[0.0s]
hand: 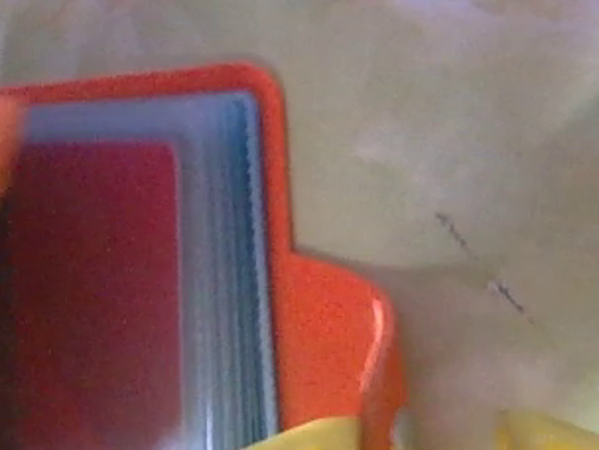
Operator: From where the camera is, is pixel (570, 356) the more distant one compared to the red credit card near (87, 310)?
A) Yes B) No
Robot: B
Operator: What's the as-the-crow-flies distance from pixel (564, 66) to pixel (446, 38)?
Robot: 1.7 cm
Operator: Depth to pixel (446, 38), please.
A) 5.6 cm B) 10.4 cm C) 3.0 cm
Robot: B
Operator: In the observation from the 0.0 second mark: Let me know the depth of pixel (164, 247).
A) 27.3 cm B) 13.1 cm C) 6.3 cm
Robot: B
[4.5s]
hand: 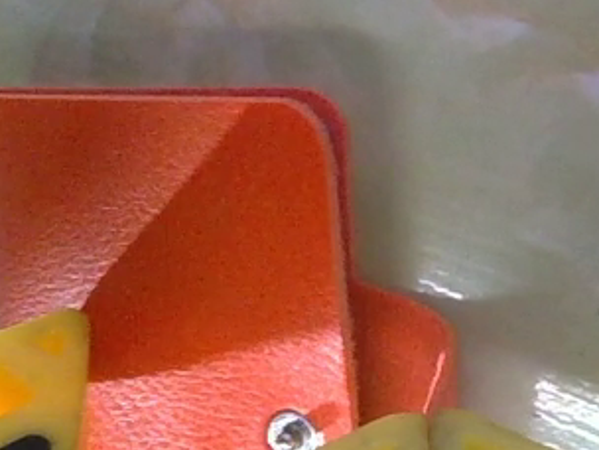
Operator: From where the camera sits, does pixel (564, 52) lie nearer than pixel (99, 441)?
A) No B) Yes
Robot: B
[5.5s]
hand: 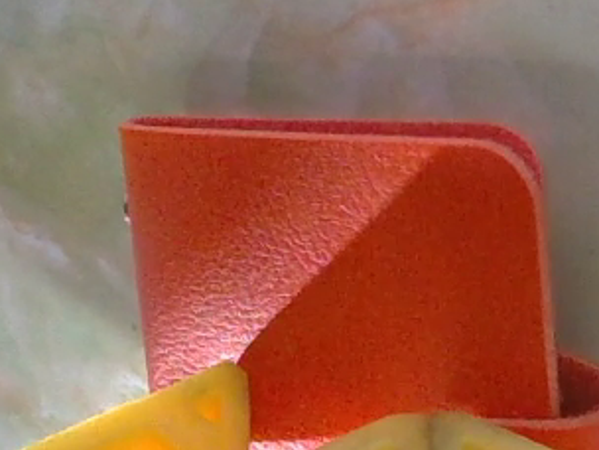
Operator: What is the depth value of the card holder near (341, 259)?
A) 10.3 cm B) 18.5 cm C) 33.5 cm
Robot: A
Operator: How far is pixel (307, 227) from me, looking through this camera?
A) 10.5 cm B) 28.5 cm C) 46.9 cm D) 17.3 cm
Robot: A
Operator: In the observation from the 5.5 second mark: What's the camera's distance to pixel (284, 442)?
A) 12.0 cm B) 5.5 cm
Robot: A
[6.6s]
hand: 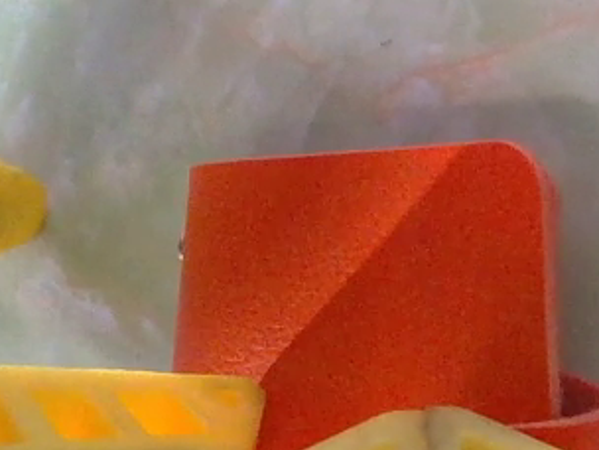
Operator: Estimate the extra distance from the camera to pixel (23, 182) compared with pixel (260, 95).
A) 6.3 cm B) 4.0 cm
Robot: B
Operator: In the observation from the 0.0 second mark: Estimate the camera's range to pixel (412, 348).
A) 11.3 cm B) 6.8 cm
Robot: A
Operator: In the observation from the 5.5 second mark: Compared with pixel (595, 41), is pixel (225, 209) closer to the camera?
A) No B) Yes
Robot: A
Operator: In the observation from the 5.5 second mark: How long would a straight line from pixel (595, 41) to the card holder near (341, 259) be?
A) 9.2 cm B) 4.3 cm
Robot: B
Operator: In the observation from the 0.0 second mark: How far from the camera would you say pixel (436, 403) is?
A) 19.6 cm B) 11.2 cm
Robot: B
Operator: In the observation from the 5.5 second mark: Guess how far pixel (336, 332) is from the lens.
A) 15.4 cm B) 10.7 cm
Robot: B
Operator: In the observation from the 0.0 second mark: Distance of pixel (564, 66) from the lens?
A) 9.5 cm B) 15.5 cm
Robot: A
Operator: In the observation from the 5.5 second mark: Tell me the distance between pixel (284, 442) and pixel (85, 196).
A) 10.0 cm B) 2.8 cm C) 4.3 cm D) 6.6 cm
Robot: D
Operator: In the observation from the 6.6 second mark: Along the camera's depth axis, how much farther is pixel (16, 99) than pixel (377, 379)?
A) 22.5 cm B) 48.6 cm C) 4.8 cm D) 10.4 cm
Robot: D
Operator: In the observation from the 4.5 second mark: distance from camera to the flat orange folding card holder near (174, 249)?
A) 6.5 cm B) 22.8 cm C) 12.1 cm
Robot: C
